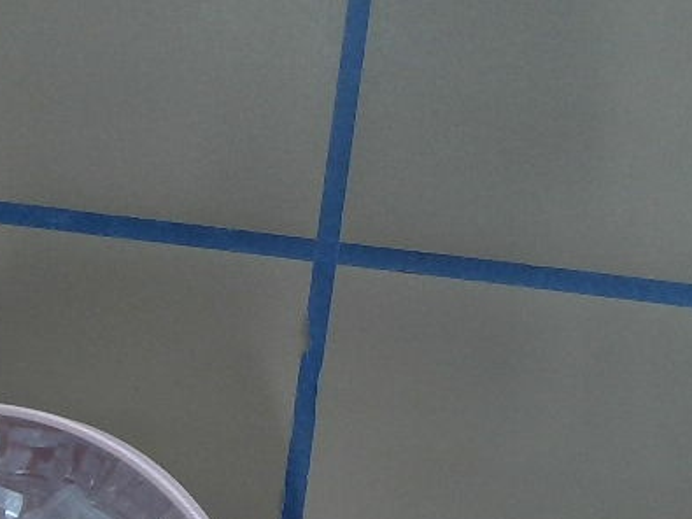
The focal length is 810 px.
What's the spatial distance between the spot at [295, 383] and the spot at [563, 134], in cm?
16.0 centimetres
depth from camera for the spot at [277, 463]
Answer in cm.
35.2 centimetres
What's the camera's distance to the spot at [148, 142], in cm?
36.2 centimetres
the camera and the spot at [375, 374] more than 30 centimetres apart? Write 1 for yes and 0 for no.
1
Say the depth of the spot at [165, 46]. Answer in cm.
36.5 centimetres
Quick one: depth of the spot at [563, 134], in cm?
36.5 centimetres
How far is the spot at [295, 383] from me, looking through this camera, in cm?
35.5 centimetres
